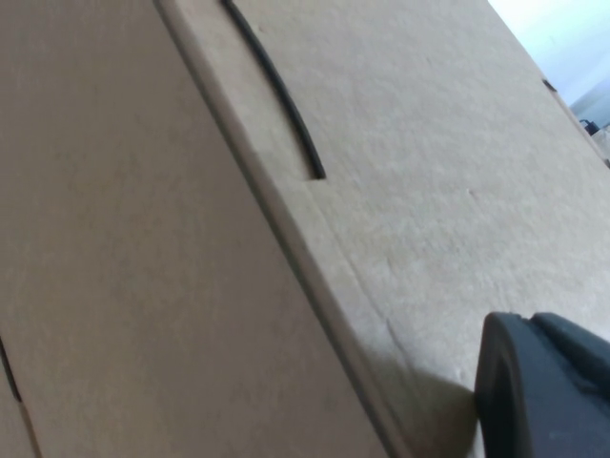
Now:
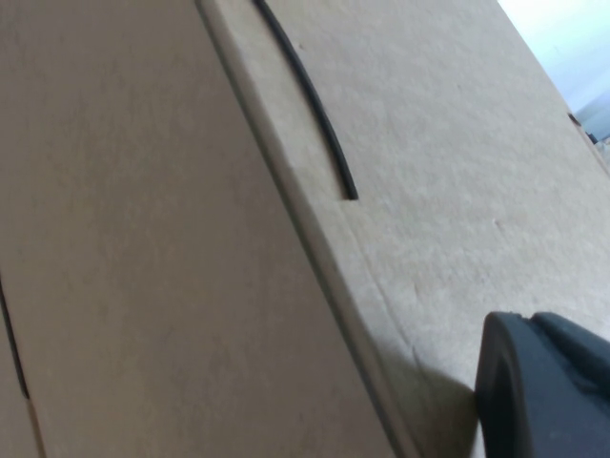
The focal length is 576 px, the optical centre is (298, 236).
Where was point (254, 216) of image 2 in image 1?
[242, 240]
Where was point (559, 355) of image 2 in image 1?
on the gripper
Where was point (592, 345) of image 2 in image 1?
on the gripper
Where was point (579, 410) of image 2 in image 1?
on the gripper
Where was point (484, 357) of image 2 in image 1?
on the gripper
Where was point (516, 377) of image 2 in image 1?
on the gripper
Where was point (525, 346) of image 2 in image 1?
on the gripper
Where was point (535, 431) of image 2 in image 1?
on the gripper
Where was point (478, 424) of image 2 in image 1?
on the gripper
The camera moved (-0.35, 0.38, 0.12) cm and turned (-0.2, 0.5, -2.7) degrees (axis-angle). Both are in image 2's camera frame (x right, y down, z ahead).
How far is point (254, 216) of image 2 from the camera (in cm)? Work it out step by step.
Match in image 1: (242, 240)
Lens distortion: small
Without the rotation = (242, 240) rotated by (0.2, -0.5, 2.7) degrees = (237, 235)
Parallax in y = 235 - 216 = 19 px
Pixels from centre = 235 - 236 = -1 px
Depth = (focal length * move down - pixels from centre * move ahead) / parallax = (576 * 0.38 - (-1) * 0.12) / 19 = (218.88 - (-0.12)) / 19 = 219 / 19 = 11.5 cm
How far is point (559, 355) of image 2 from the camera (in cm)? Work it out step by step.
Match in image 1: it moves with the camera, so can't triangulate
Depth by eye ~ 9.7 cm
